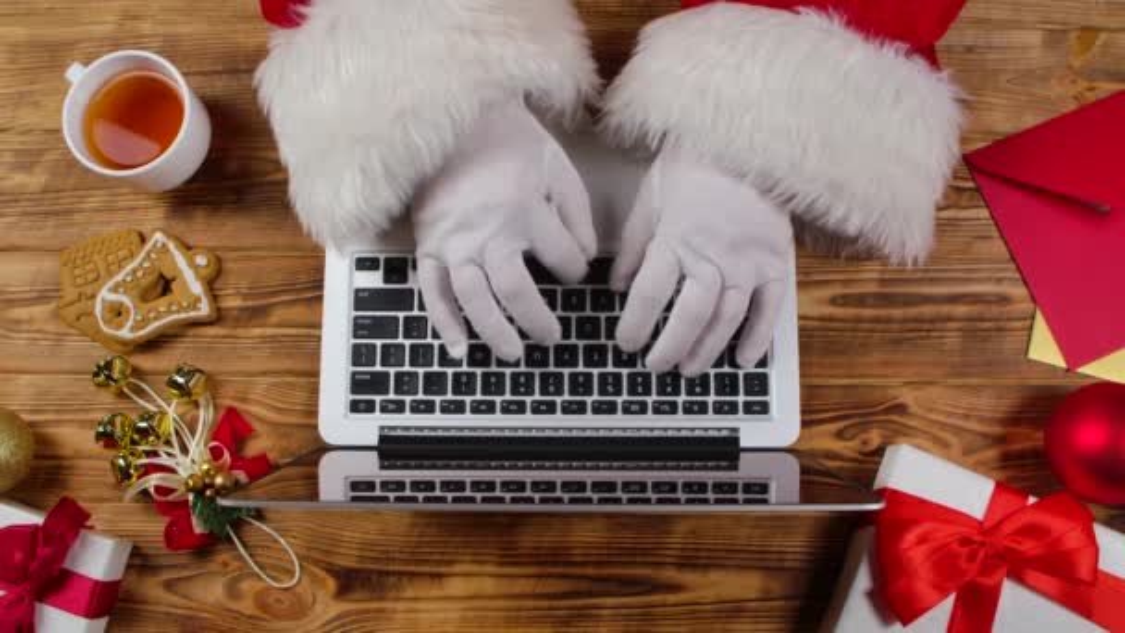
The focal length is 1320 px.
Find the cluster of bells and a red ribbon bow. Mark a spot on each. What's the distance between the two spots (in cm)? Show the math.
Cluster of bells: pixel (152, 426), depth: about 86.2 cm
Red ribbon bow: pixel (239, 467), depth: about 86.4 cm
Offset in the image plane: about 6.2 cm
Depth offset = 86.4 - 86.2 = 0.2 cm
Total distance = sqrt(offset in the image plane^2 + depth offset^2) = sqrt(6.2^2 + 0.2^2) = 6.2 cm
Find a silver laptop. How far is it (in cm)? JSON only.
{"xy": [543, 398], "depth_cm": 83.3}
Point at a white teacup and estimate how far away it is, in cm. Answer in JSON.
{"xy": [173, 154], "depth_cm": 84.6}
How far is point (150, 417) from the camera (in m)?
0.866
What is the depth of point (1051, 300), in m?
0.888
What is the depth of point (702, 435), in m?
0.829
